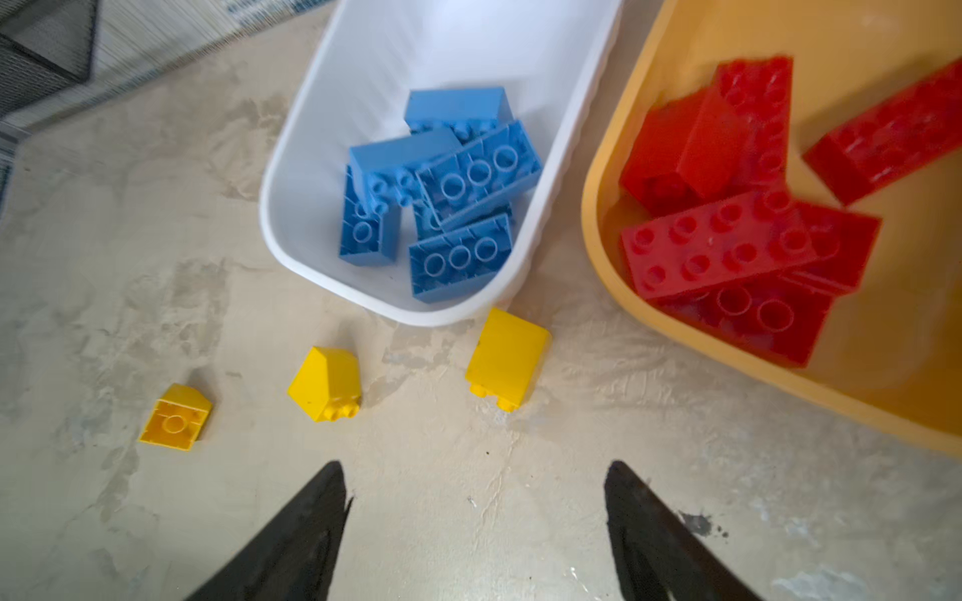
If the only one of the yellow lego @ (512,343) and the yellow brick @ (182,409) left unmoved is the one nearest the lens, is the yellow brick @ (182,409) left unmoved?
A: no
B: yes
A
In 'the yellow brick @ (182,409) is ___ the camera than the yellow lego @ (512,343)', which phrase, closer to or farther from, would make the sentence right?
A: closer to
B: farther from
B
Claim one: the yellow brick @ (182,409) sits left of the yellow lego @ (512,343). Claim two: the yellow brick @ (182,409) sits right of the yellow lego @ (512,343). Which claim is true, the second claim or the first claim?
A: the first claim
B: the second claim
A
If you reflected this image in a mirror held along its side edge, would the reflection show the yellow lego @ (512,343) to the left or right of the yellow brick @ (182,409)?
A: left
B: right
A
For the part of the yellow tub @ (847,51) to be deleted by the crop, which half of the frame should be trimmed off, left or right?
A: left
B: right
B
